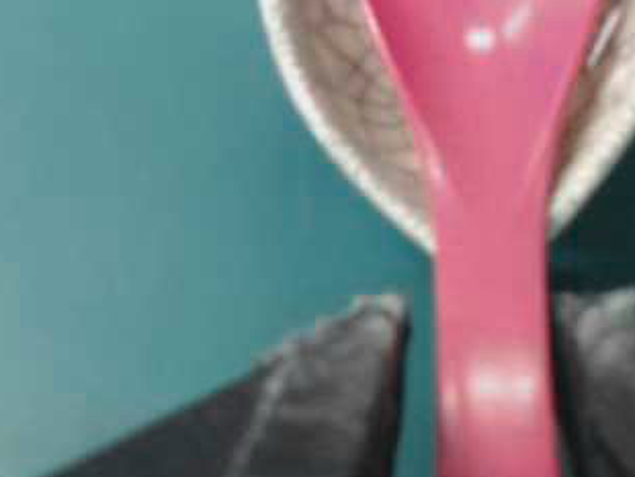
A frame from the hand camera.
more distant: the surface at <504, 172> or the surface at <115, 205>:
surface at <115, 205>
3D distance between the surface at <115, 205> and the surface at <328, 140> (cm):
4.2
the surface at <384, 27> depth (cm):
19.2
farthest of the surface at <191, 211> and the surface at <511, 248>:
surface at <191, 211>
